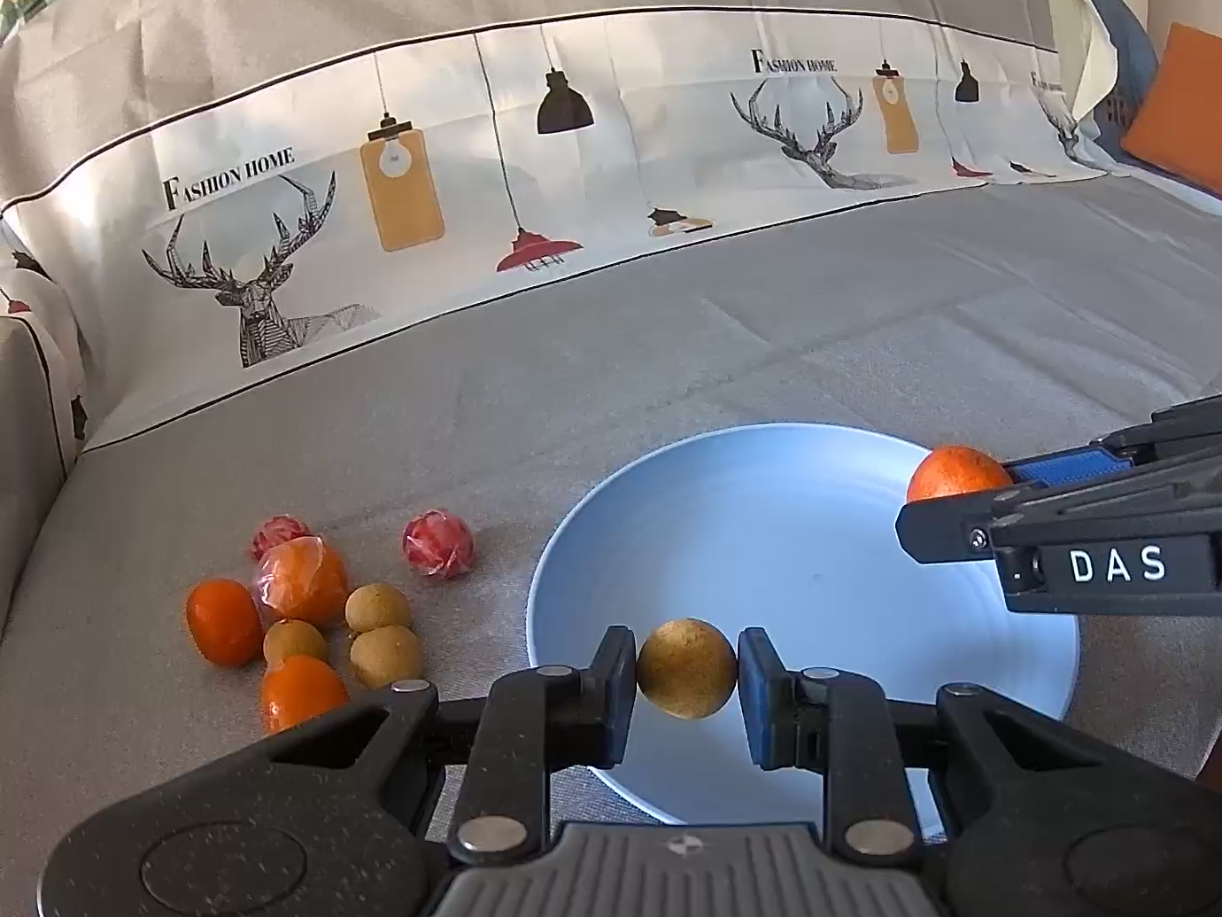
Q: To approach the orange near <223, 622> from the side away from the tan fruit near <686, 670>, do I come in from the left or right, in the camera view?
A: left
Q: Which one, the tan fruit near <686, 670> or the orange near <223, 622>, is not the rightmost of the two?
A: the orange
